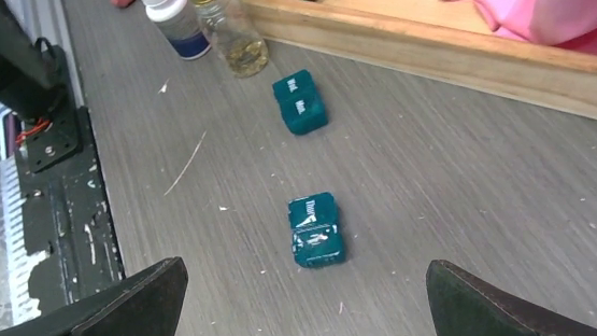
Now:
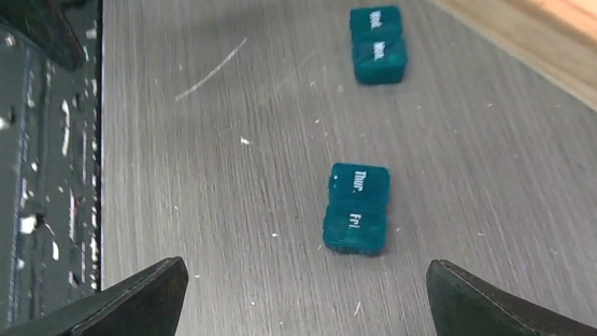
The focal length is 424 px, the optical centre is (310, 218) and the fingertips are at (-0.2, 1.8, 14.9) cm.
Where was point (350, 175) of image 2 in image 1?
[302, 206]
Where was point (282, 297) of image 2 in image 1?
[281, 318]
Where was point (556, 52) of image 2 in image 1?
[432, 60]
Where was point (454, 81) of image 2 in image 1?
[368, 107]
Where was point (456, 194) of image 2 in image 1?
[393, 193]
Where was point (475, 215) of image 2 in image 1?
[413, 204]
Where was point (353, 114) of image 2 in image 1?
[298, 160]
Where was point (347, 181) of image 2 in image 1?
[302, 211]
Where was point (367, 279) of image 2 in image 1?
[342, 282]
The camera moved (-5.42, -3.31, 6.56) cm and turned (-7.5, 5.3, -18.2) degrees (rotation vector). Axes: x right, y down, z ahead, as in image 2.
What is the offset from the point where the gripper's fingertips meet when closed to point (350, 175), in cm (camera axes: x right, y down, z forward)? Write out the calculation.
In image 1: (302, 206)
Lens distortion: small
Without the rotation = (302, 206) rotated by (7.5, -5.3, 18.2) degrees = (276, 142)
Disparity in x = 276 - 350 = -74 px
Pixels from centre = 276 - 310 = -34 px
Depth = (focal length × move right - pixels from centre × move ahead) / disparity = (424 × (-5.42) - (-34) × 6.56) / (-74) = (-2298.08 - (-223.04)) / (-74) = -2075.04 / (-74) = 28.0 cm
Right of the camera = (x - centre x) × depth / focal length = (350 - 310) × 28.0 / 424 = 2.6 cm
Down from the camera = (y - centre y) × depth / focal length = (175 - 218) × 28.0 / 424 = -2.8 cm
From the fingertips = (right, down, depth) - fingertips = (2.6, -2.8, 28.0) - (-0.2, 1.8, 14.9) = (2.8, -4.6, 13.1) cm
Between the fingers? no
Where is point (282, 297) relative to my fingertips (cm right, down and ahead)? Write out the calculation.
In image 1: (281, 318)
Lens distortion: small
Without the rotation = (281, 318) rotated by (7.5, -5.3, 18.2) degrees = (222, 243)
Disparity in x = 222 - 282 = -60 px
Pixels from centre = 222 - 310 = -88 px
Depth = (focal length × move right - pixels from centre × move ahead) / disparity = (424 × (-5.42) - (-88) × 6.56) / (-60) = (-2298.08 - (-577.28)) / (-60) = -1720.8 / (-60) = 28.7 cm
Right of the camera = (x - centre x) × depth / focal length = (282 - 310) × 28.7 / 424 = -1.9 cm
Down from the camera = (y - centre y) × depth / focal length = (297 - 218) × 28.7 / 424 = 5.3 cm
From the fingertips = (right, down, depth) - fingertips = (-1.9, 5.3, 28.7) - (-0.2, 1.8, 14.9) = (-1.7, 3.5, 13.8) cm
Between the fingers? no
